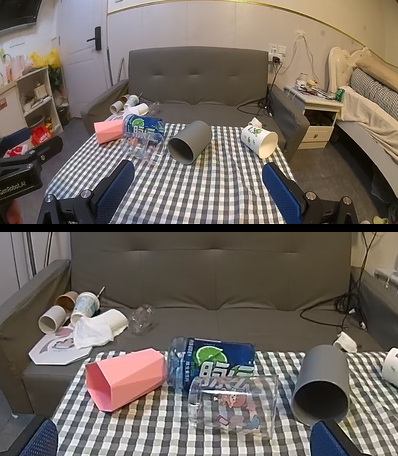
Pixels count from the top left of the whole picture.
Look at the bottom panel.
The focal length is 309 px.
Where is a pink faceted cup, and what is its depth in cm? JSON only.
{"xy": [125, 377], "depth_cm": 35.7}
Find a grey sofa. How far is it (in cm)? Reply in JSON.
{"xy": [210, 275], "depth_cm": 116.9}
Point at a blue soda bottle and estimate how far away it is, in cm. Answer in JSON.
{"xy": [212, 368], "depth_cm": 37.4}
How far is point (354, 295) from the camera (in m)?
1.121
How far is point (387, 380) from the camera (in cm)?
40.4
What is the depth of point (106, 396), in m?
0.364
